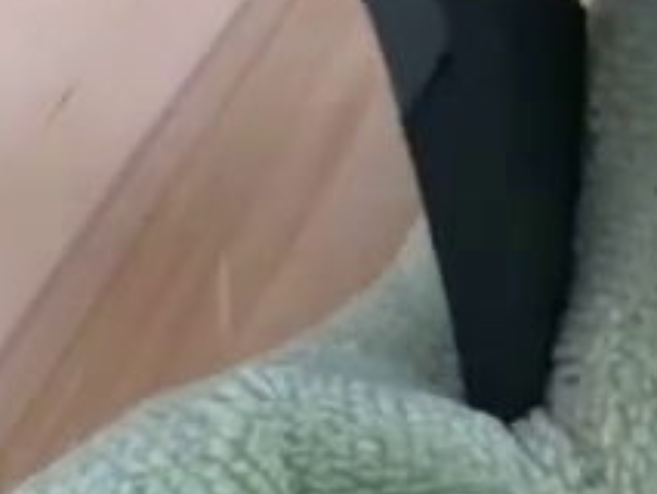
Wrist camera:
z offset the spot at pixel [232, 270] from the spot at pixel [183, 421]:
4 centimeters
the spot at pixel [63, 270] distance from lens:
14 centimeters
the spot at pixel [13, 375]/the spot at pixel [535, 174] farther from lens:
the spot at pixel [13, 375]
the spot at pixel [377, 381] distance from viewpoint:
11 centimeters
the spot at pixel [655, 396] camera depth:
11 centimeters
